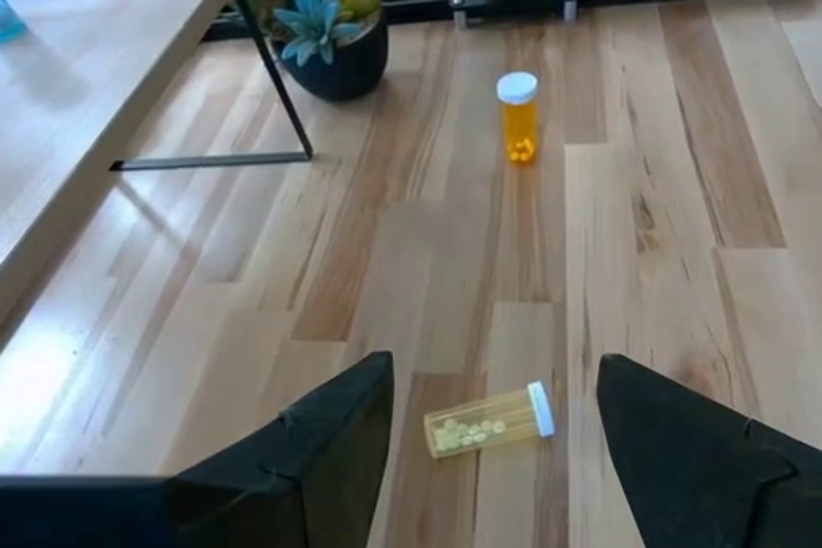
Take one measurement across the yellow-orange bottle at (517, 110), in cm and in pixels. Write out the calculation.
Real size ~ 6.6 cm
Endpoints: (517, 72), (517, 162)
Size in pixels = 162 - 72 = 90 px
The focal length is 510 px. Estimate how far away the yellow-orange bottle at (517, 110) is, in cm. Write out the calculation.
Distance = focal length * real size / size in pixels = 510 * 6.6 / 90 = 37.4 cm
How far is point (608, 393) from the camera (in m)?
0.101
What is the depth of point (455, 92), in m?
0.459
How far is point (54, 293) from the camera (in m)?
0.382
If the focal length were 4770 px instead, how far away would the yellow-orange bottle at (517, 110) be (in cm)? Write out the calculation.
Distance = focal length * real size / size in pixels = 4770 * 6.6 / 90 = 349.8 cm
